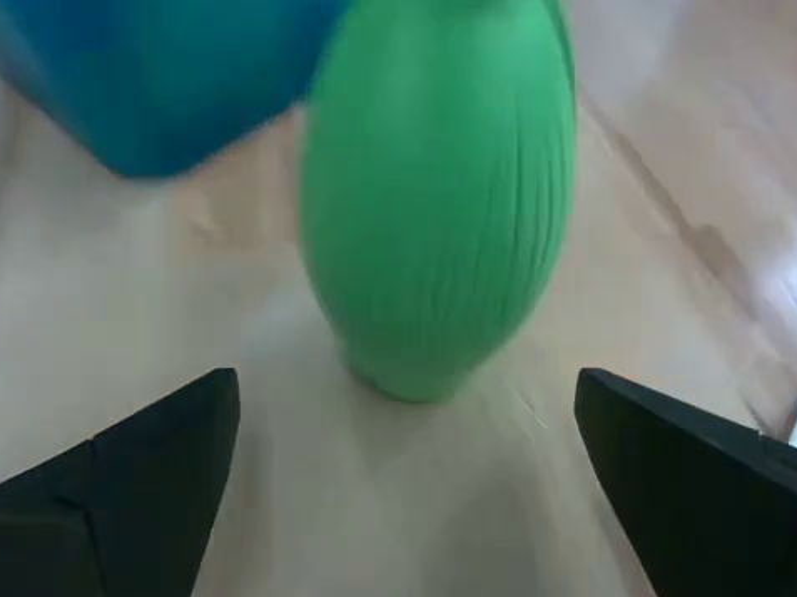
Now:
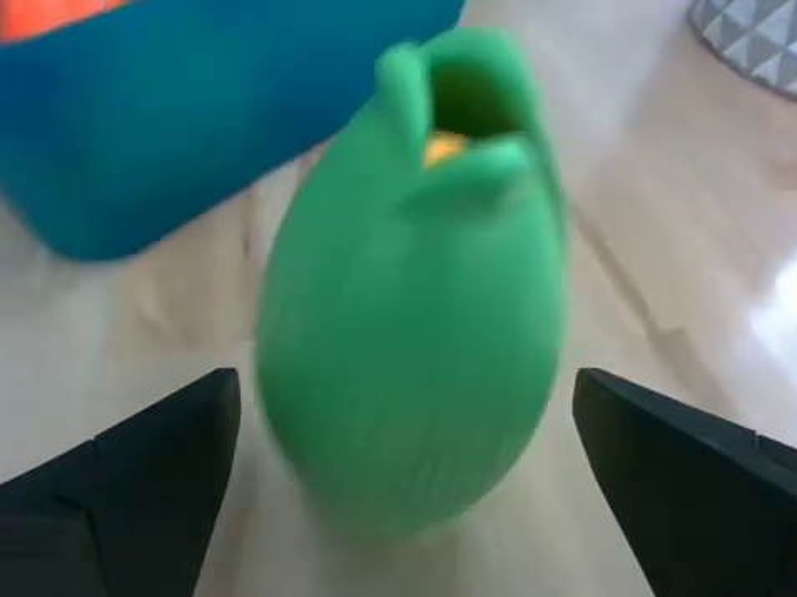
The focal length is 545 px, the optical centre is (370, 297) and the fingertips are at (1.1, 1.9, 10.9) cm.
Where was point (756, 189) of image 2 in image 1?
out of view
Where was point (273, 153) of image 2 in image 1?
[304, 68]
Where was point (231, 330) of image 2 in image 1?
[277, 232]
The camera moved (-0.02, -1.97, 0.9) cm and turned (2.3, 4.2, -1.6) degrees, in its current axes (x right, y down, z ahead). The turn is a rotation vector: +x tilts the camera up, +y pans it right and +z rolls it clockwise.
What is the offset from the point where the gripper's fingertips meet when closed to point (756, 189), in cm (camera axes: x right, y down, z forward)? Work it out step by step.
Same point in image 1: out of view, so can't triangulate
Depth by eye ≈ 19.0 cm
Right of the camera = (x − centre x) × depth ÷ focal length = (756 − 370) × 19.0 ÷ 545 = 13.5 cm
Down from the camera = (y − centre y) × depth ÷ focal length = (189 − 297) × 19.0 ÷ 545 = -3.8 cm
Offset = (right, down, depth) − fingertips = (13.5, -3.8, 19.0) − (1.1, 1.9, 10.9) = (12.4, -5.7, 8.1) cm
Would the fingertips close on that exact spot? no
